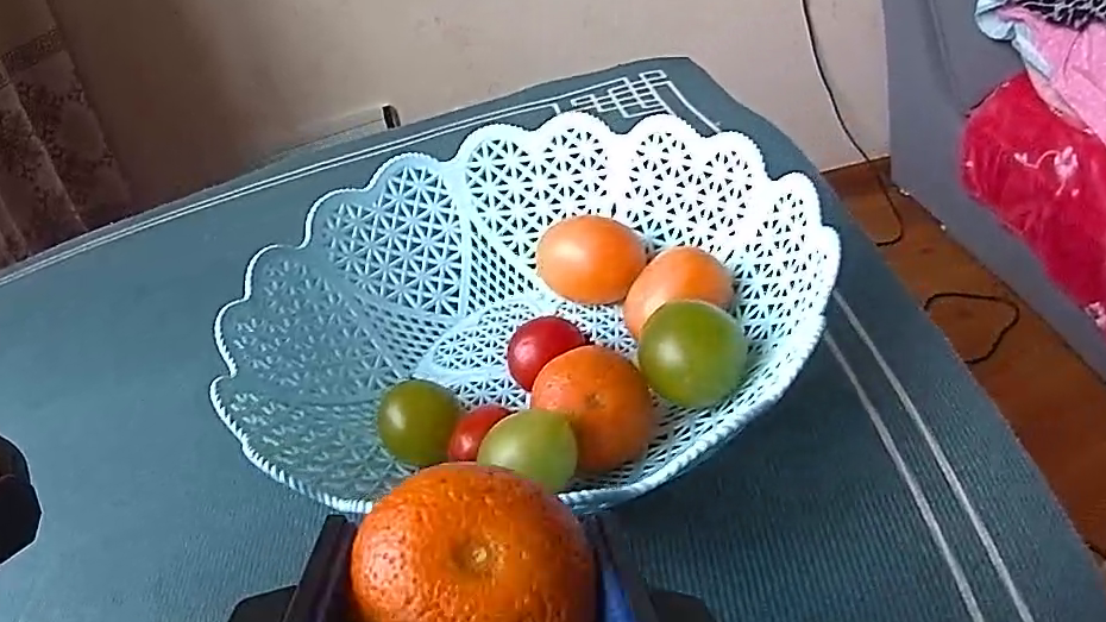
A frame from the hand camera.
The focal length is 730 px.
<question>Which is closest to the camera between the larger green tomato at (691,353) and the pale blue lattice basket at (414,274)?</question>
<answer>I'd say the larger green tomato.</answer>
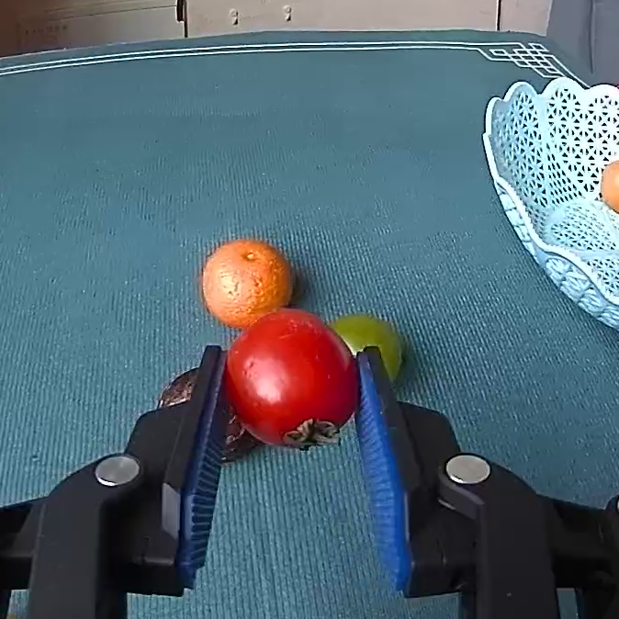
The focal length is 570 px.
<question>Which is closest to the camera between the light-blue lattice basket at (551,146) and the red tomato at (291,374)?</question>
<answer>I'd say the red tomato.</answer>
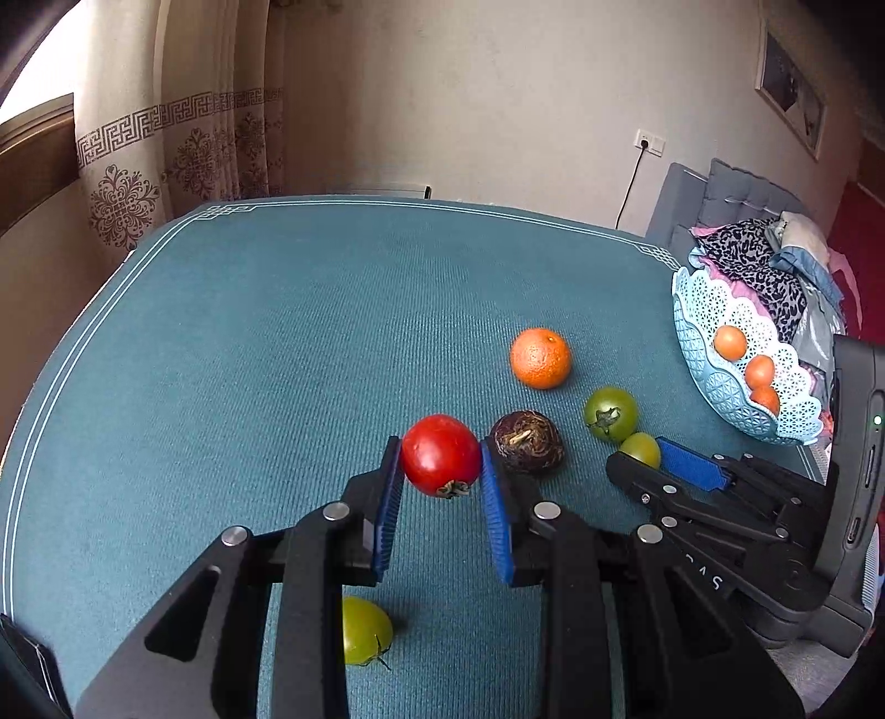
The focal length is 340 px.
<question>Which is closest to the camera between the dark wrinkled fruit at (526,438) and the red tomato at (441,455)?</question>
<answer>I'd say the red tomato.</answer>
